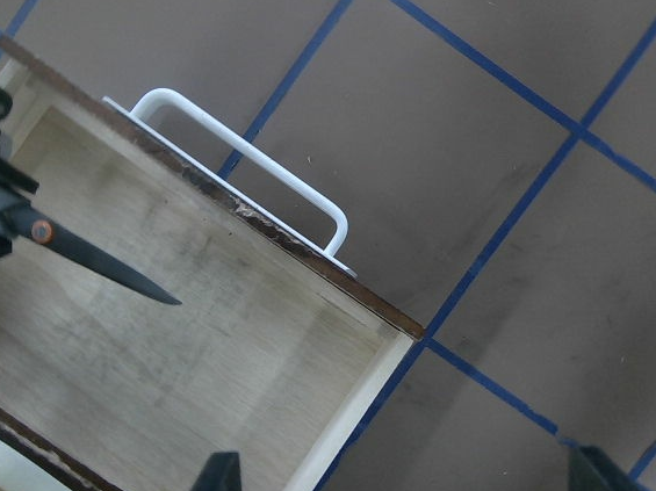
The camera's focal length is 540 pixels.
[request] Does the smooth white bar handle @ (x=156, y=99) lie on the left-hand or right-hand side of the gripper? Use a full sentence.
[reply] The lateral correction needed for the smooth white bar handle @ (x=156, y=99) is to the left.
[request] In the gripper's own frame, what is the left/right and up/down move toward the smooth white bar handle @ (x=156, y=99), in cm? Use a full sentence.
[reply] It's 15.3 centimetres to the left and 15.0 centimetres up in the gripper's frame.
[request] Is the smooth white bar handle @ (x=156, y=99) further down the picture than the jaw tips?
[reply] No.
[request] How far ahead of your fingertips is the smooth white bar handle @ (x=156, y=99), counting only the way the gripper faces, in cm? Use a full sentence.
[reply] For the fingertips to be even with the smooth white bar handle @ (x=156, y=99), the arm must advance 22.2 centimetres.
